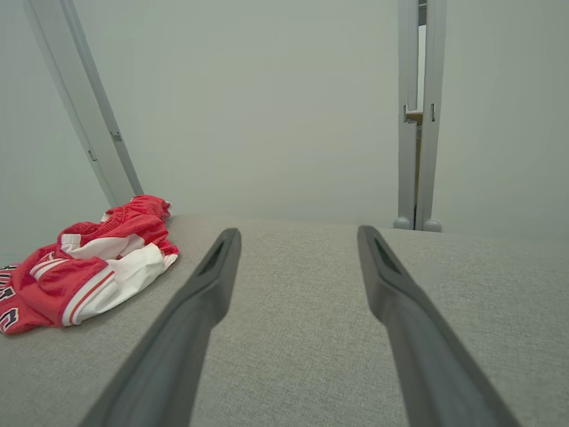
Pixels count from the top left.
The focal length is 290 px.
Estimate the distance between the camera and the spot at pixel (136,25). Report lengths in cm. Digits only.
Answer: 83.0
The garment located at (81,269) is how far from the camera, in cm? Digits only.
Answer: 35.3
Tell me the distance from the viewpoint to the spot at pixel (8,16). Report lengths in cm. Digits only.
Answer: 77.7
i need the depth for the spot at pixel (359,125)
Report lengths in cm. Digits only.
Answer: 66.8
